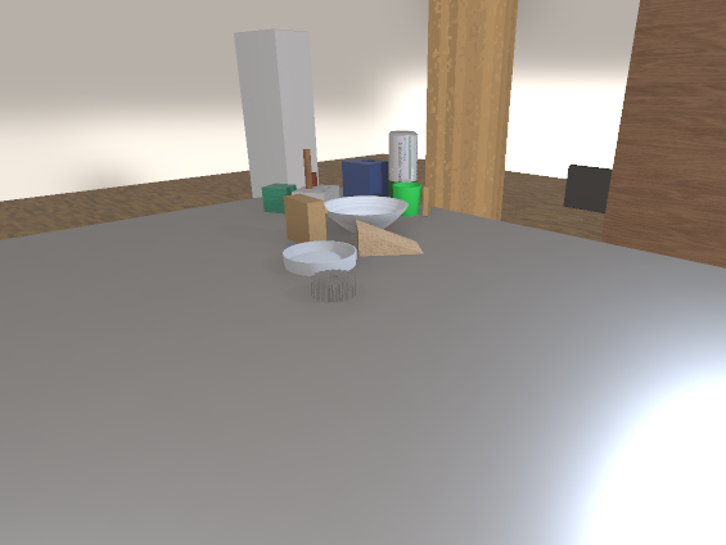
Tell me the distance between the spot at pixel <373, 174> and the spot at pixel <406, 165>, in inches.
2.6 inches.

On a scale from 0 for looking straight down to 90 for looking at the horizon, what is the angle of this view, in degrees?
70 deg.

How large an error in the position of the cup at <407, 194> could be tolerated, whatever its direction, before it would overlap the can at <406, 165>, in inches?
0.7 inches.

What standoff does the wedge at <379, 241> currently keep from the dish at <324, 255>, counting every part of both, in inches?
0.4 inches.

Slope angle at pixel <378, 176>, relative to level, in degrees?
90 deg.

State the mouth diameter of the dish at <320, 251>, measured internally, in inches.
3.6 inches.

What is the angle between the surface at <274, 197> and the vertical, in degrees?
0 deg.

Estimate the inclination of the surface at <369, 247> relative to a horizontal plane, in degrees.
90 deg.

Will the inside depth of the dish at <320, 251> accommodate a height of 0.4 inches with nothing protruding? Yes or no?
Yes.

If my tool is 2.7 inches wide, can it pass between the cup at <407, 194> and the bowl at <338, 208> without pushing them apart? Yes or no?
No.

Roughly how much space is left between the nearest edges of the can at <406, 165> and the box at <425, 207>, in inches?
1.6 inches.

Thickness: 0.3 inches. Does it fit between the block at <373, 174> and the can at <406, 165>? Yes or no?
Yes.

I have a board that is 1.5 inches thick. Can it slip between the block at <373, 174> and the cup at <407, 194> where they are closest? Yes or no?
Yes.

